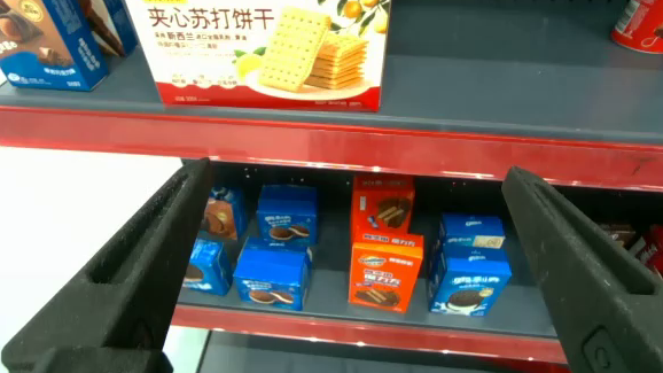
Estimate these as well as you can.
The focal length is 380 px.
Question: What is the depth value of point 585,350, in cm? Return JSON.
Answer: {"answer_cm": 8.9}

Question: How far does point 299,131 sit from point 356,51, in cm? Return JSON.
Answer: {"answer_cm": 8.1}

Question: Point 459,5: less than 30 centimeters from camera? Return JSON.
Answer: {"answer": false}

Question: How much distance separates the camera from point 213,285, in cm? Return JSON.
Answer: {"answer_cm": 65.3}

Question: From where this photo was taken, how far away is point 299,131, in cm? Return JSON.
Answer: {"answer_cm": 32.9}

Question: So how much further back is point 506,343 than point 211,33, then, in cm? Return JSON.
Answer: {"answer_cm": 34.1}

